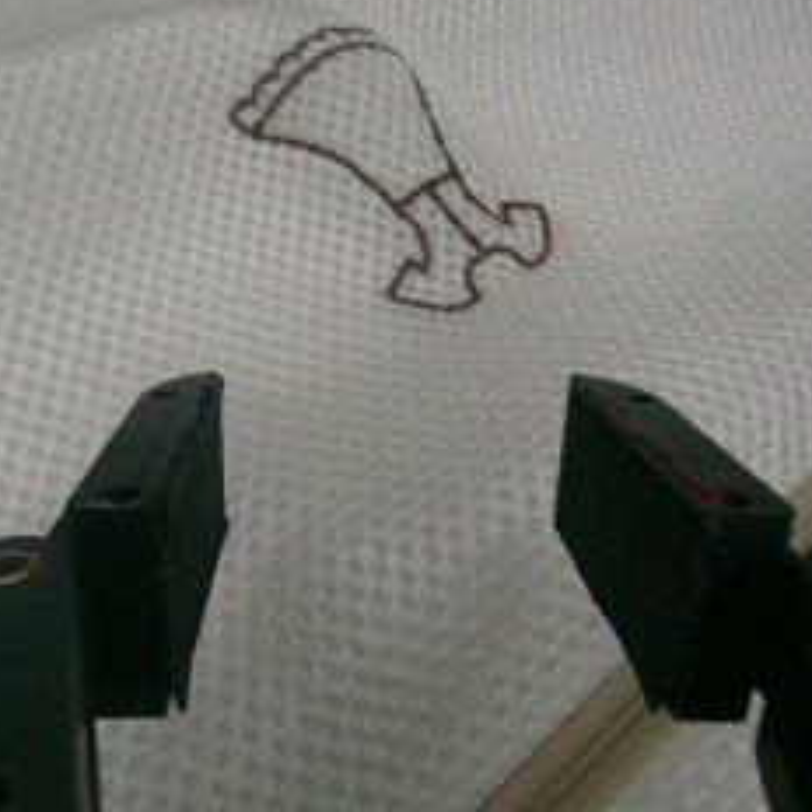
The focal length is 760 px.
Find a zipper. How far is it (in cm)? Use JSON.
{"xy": [593, 764], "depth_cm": 10.7}
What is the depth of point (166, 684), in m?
0.08
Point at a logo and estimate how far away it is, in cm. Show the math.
Location: (334, 103)
Edges: (282, 56), (477, 266)
Span in pixels = √((477 − 282)² + (266 − 56)²) = 287 px
Physical span ≈ 6.9 cm
Depth = focal length × physical span / span in pixels = 760 × 6.9 / 287 = 18.3 cm
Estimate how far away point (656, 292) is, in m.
0.18
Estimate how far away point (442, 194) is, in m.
0.18
